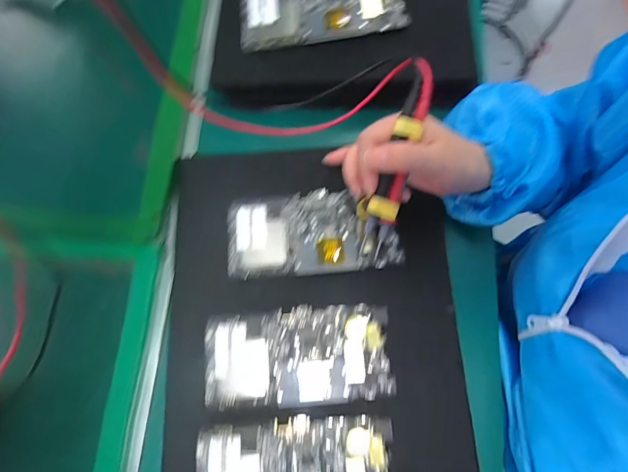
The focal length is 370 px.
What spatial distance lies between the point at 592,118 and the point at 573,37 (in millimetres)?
957

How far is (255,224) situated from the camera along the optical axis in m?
0.342

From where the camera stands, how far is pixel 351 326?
1.028 feet

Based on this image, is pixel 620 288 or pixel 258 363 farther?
pixel 258 363

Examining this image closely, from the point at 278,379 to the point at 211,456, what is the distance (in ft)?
0.258

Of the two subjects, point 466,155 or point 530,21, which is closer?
point 466,155

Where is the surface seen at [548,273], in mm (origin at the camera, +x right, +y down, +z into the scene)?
(182, 29, 285)

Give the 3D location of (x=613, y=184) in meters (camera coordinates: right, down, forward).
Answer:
(0.212, -0.037, 0.261)

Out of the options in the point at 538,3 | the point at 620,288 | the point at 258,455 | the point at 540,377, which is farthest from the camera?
the point at 538,3

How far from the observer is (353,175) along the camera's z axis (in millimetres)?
298

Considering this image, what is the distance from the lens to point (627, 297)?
8.61 inches

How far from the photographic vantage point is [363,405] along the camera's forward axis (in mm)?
298

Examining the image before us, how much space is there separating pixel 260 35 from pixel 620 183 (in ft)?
1.065

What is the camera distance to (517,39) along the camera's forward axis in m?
1.194

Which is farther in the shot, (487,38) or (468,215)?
(487,38)

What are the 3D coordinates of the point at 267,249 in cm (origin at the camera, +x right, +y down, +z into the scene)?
(-4.2, 1.3, 33.6)

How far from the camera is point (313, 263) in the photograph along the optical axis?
1.083 ft

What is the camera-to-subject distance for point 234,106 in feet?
1.244

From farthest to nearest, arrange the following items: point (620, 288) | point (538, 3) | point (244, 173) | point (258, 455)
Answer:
point (538, 3) > point (244, 173) > point (258, 455) > point (620, 288)

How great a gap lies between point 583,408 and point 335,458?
176mm

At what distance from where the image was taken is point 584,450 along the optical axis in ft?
0.731

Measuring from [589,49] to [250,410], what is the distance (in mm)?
1313

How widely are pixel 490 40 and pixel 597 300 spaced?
1159mm
